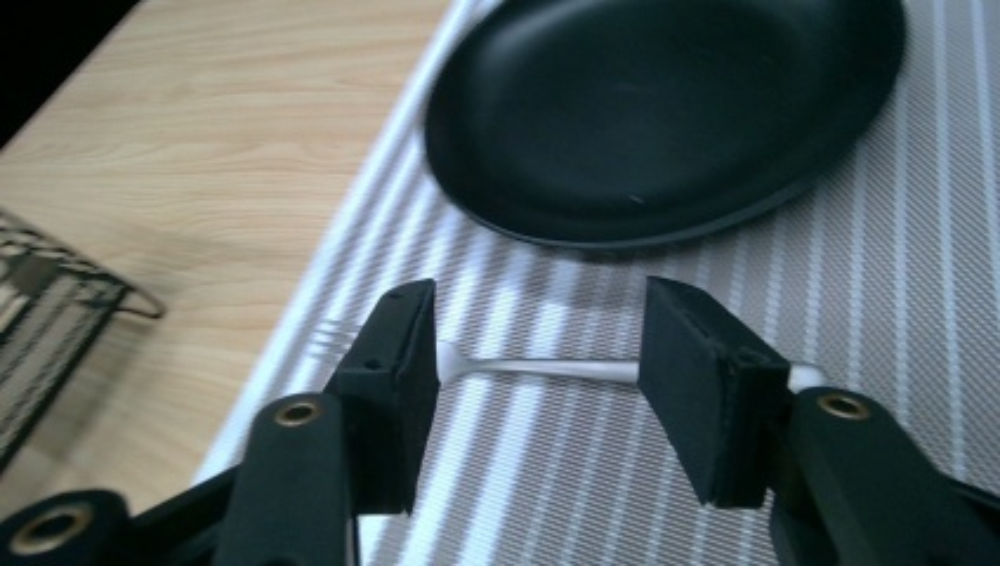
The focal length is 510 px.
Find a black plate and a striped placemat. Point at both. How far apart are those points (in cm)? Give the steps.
Black plate: pixel (637, 119), depth ≈ 24.3 cm
Striped placemat: pixel (854, 277), depth ≈ 18.1 cm
Gap in the image plane ≈ 9.7 cm
Depth gap = 24.3 − 18.1 = 6.2 cm
Straight-line distance = √(gap in the image plane² + depth gap²) = √(9.7² + 6.2²) = 11.5 cm
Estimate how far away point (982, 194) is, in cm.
18.0
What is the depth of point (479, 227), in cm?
25.3
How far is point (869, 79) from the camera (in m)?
0.192
